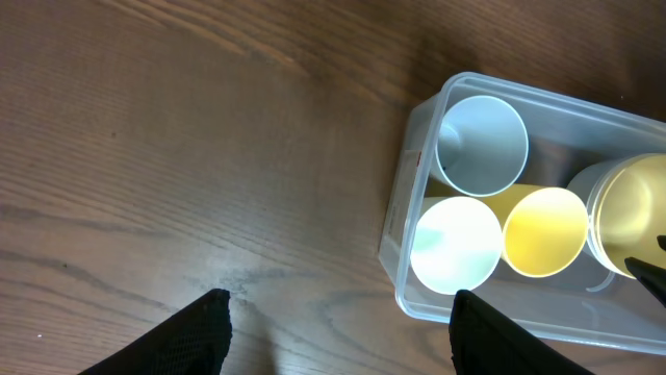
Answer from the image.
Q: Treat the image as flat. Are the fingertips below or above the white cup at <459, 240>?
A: below
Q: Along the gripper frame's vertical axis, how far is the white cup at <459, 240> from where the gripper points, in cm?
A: down 8.2cm
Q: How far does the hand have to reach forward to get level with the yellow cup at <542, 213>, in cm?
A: about 17.3cm
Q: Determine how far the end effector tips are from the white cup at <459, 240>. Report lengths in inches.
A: about 7.7in
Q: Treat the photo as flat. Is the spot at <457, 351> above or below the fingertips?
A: below
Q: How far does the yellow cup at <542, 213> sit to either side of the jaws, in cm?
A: right 17.2cm
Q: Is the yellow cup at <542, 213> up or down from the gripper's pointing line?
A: down
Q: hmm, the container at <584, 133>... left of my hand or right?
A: right
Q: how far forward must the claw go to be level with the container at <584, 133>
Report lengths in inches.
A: about 9.1in
